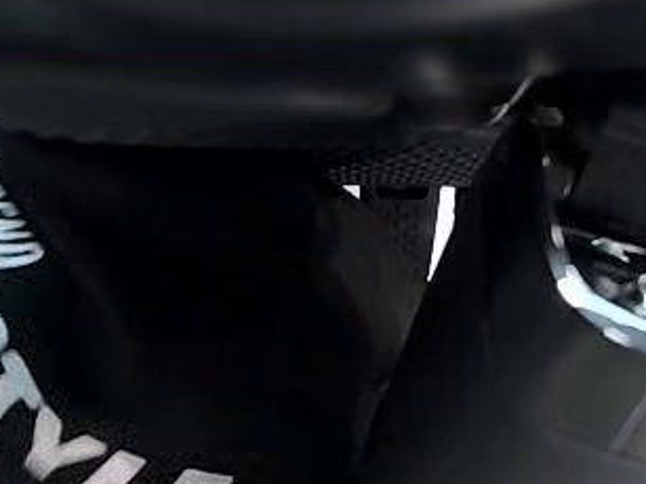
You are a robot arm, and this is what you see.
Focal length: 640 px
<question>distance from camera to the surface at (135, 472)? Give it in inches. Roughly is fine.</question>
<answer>Roughly 4 inches from the viewpoint.</answer>
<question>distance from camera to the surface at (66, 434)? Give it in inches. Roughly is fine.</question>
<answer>Roughly 4 inches from the viewpoint.</answer>
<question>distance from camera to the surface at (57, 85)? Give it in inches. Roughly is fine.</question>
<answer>Roughly 2 inches from the viewpoint.</answer>
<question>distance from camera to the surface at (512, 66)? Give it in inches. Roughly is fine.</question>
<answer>Roughly 2 inches from the viewpoint.</answer>
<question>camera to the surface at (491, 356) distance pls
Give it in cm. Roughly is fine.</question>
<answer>About 6 centimetres.</answer>
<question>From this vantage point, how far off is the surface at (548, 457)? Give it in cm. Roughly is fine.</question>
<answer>6 centimetres from the camera.</answer>
